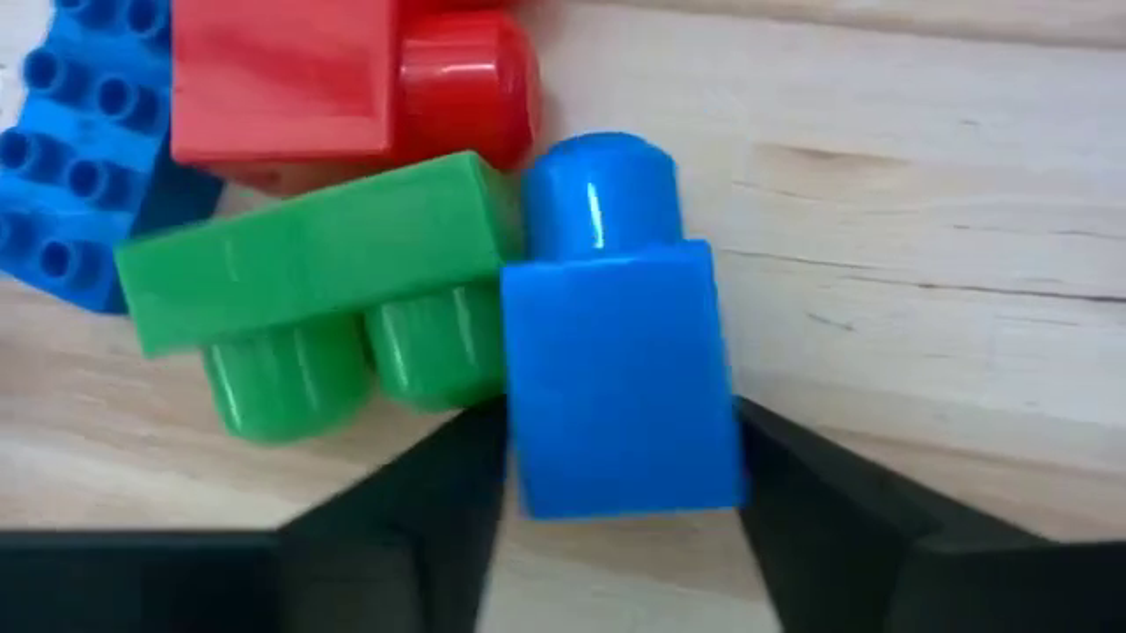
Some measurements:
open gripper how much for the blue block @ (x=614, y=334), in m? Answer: Around 0.030 m.
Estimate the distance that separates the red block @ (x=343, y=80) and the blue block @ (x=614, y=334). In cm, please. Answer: Around 6.0 cm.
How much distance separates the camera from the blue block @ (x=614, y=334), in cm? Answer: Around 7.9 cm.
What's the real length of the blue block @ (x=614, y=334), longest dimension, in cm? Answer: Around 5.6 cm.
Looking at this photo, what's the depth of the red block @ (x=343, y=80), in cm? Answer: Around 9.1 cm.
